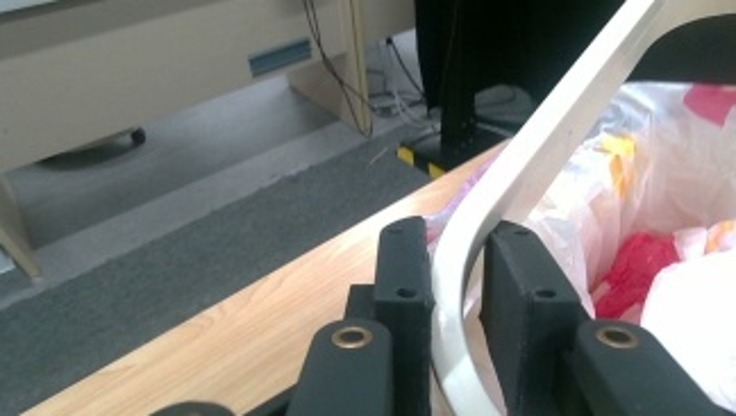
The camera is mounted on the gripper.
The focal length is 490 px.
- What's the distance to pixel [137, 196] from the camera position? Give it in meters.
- 1.7 meters.
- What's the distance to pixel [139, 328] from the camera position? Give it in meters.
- 1.3 meters.
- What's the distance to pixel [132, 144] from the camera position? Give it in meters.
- 1.9 meters.
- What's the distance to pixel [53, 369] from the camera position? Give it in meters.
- 1.2 meters.
